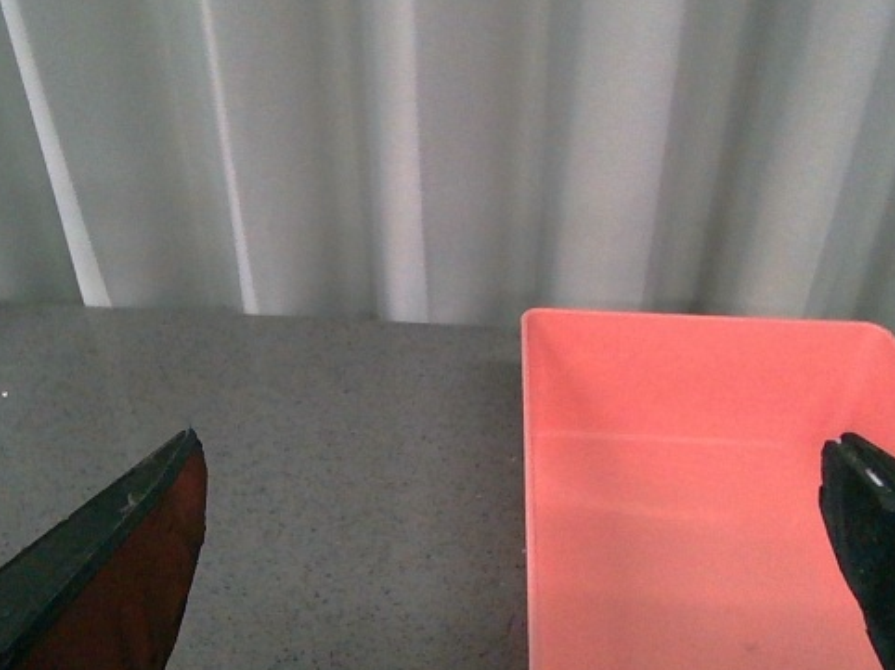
Prompt: How far must the arm move sideways so the gripper is aligned with the pink bin at (689, 598) in centimetres?
Response: 13.4 cm to the right

Prompt: Still short of the pink bin at (689, 598) after the jaws advance 10 cm straight ahead? Reply YES or NO.
Response: YES

Prompt: From the gripper's perspective, how far above or below its aim is the pink bin at (689, 598) in centimetres?
Response: 29.6 cm down

